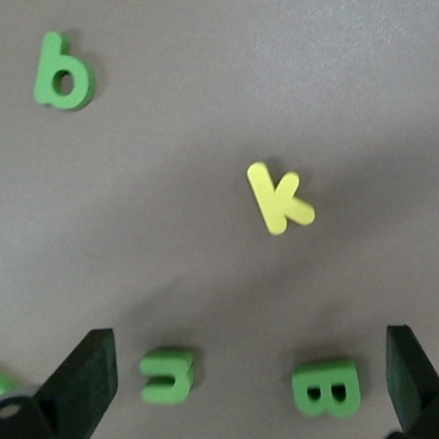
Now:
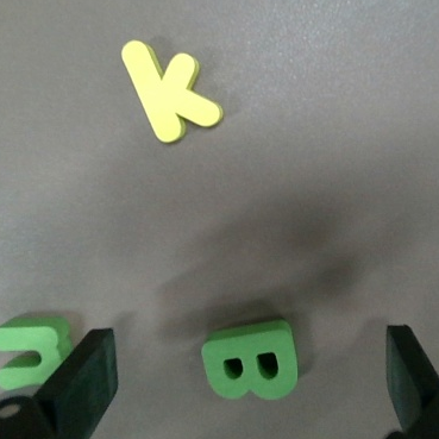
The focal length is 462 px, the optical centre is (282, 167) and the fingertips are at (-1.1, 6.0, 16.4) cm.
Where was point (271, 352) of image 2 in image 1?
[341, 382]
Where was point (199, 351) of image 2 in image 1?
[290, 382]
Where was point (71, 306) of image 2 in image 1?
[196, 344]
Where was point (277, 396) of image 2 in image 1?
[345, 415]
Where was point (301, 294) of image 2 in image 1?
[363, 339]
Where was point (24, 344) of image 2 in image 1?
[162, 370]
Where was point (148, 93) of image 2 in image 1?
[265, 200]
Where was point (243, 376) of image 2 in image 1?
[321, 399]
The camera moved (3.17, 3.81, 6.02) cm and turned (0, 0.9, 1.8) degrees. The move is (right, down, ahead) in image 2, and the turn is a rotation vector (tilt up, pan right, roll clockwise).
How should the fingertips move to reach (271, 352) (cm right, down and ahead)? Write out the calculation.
Same point in image 1: (341, 382)
Lens distortion: small
With the camera's turn undone = (341, 382) rotated by (0, -0.9, -1.8) degrees = (340, 380)
Shift in x = 340 − 271 = 69 px
Pixels from centre = 340 − 282 = 58 px
Depth = (focal length × move right − pixels from centre × move ahead) ÷ shift = (462 × 3.17 − 58 × 6.02) ÷ 69 = (1464.54 − 349.16) ÷ 69 = 1115.38 ÷ 69 = 16.2 cm
Right of the camera = (x − centre x) × depth ÷ focal length = (271 − 282) × 16.2 ÷ 462 = -0.4 cm
Down from the camera = (y − centre y) × depth ÷ focal length = (352 − 167) × 16.2 ÷ 462 = 6.5 cm
From the fingertips = (right, down, depth) − fingertips = (-0.4, 6.5, 16.2) − (-1.1, 6.0, 16.4) = (0.7, 0.5, -0.2) cm
Is that point where the fingertips would close? yes
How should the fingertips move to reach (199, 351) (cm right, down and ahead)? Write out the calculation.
Same point in image 1: (290, 382)
Lens distortion: small
With the camera's turn undone = (290, 382) rotated by (0, -0.9, -1.8) degrees = (289, 382)
Shift in x = 289 − 199 = 90 px
Pixels from centre = 289 − 282 = 7 px
Depth = (focal length × move right − pixels from centre × move ahead) ÷ shift = (462 × 3.17 − 7 × 6.02) ÷ 90 = (1464.54 − 42.14) ÷ 90 = 1422.4 ÷ 90 = 15.8 cm
Right of the camera = (x − centre x) × depth ÷ focal length = (199 − 282) × 15.8 ÷ 462 = -2.8 cm
Down from the camera = (y − centre y) × depth ÷ focal length = (351 − 167) × 15.8 ÷ 462 = 6.3 cm
From the fingertips = (right, down, depth) − fingertips = (-2.8, 6.3, 15.8) − (-1.1, 6.0, 16.4) = (-1.7, 0.3, -0.6) cm
Is that point where the fingertips would close? yes
